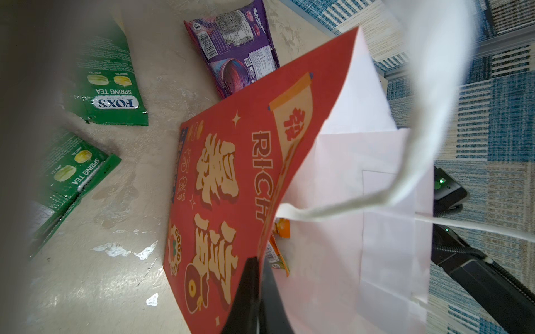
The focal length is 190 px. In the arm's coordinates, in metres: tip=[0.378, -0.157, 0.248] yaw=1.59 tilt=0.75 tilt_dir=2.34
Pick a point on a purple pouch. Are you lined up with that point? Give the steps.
Purple pouch: at (231, 37)
Where the gripper would land if it went straight down: (234, 252)
Gap right in the picture: about 0.085 m
Gap up in the picture: about 0.244 m
Picture right, in the arm's axes = (cos(yaw), sin(yaw)) = (cos(1.59), sin(1.59)) = (-0.019, 1.000)
Picture up, in the arm's axes = (-sin(yaw), cos(yaw)) = (-1.000, -0.019)
Move = gap right * picture right + gap up * picture up = 0.085 * (-0.019, 1.000) + 0.244 * (-1.000, -0.019) = (-0.246, 0.080) m
New position = tip + move = (0.378, -0.157) + (-0.246, 0.080) = (0.132, -0.077) m
Distance to move = sqrt((-0.246)^2 + 0.080^2) = 0.259 m
Lined up (within 0.02 m)? 0.259 >= 0.02, so no
